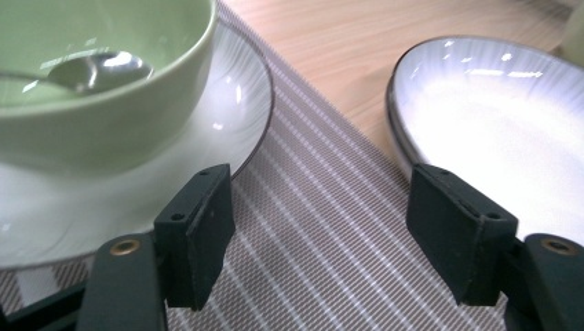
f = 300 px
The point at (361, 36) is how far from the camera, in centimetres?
The point at (361, 36) has a depth from the camera of 27 centimetres.
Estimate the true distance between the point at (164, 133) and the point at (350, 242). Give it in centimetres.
Measured point to point, the point at (164, 133) and the point at (350, 242) are 10 centimetres apart.
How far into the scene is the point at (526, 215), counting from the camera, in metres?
The depth of the point at (526, 215) is 0.16 metres.
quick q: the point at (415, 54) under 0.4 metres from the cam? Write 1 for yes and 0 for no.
1
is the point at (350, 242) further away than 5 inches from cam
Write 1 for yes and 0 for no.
1
